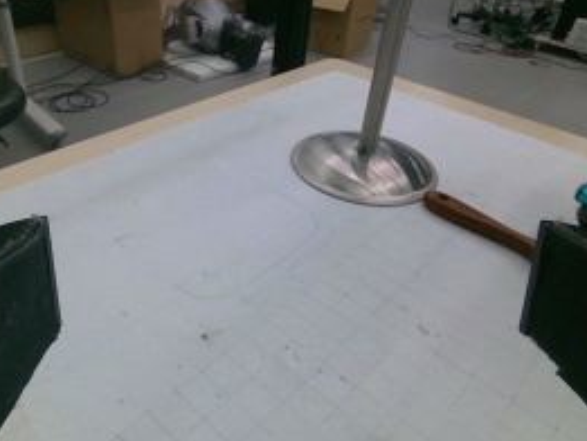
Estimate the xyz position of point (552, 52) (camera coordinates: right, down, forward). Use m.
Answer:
(1.652, -1.081, 3.297)

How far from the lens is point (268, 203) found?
1.454ft

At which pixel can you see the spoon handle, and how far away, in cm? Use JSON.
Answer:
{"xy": [486, 221], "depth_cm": 43.3}

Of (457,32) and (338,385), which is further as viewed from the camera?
(457,32)

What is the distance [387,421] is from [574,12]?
143.36 inches

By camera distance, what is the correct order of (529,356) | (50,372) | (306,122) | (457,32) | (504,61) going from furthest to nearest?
(457,32) → (504,61) → (306,122) → (529,356) → (50,372)

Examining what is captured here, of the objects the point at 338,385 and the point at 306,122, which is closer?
the point at 338,385

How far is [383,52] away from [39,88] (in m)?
2.106

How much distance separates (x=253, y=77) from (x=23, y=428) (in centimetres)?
233.3

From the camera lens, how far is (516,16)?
11.506 feet

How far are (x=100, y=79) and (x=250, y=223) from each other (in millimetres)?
2133

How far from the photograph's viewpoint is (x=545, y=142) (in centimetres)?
61.4

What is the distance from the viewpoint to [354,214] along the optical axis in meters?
0.443

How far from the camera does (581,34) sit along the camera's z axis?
10.294 feet

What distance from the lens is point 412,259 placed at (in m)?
0.401

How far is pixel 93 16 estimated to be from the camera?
2.172 metres

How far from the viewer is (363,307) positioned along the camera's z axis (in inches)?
13.90

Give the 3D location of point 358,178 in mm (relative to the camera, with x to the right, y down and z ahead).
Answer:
(62, -41, 485)
